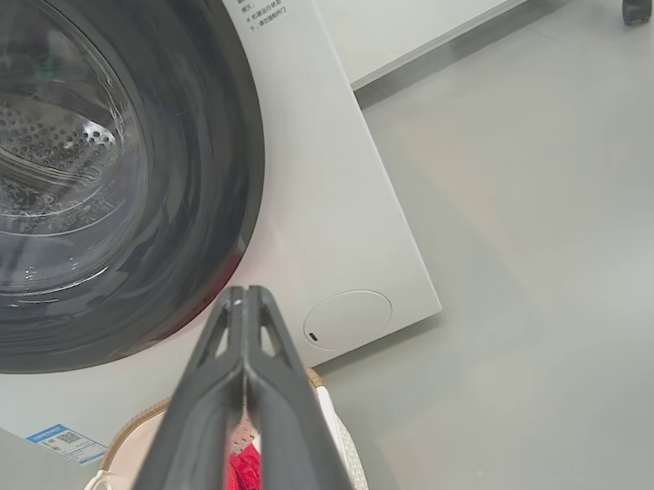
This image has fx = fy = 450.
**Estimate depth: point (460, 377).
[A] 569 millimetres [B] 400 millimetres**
A

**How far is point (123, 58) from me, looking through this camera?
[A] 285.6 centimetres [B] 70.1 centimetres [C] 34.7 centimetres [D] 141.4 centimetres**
C

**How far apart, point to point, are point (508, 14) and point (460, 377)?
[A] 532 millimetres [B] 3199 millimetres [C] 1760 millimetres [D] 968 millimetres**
D

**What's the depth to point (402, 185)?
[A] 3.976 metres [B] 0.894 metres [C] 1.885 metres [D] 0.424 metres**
B

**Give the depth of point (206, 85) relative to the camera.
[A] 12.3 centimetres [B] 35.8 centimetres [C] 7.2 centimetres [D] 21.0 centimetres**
B

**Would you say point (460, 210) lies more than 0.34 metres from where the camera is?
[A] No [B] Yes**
B

